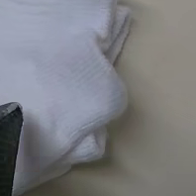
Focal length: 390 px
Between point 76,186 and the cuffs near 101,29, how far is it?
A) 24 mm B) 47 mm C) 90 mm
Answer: B)
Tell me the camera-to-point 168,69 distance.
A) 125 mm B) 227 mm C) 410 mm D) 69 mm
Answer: A)
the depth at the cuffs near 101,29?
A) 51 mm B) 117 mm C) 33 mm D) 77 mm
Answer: B)
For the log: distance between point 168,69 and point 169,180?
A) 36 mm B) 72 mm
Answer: A)
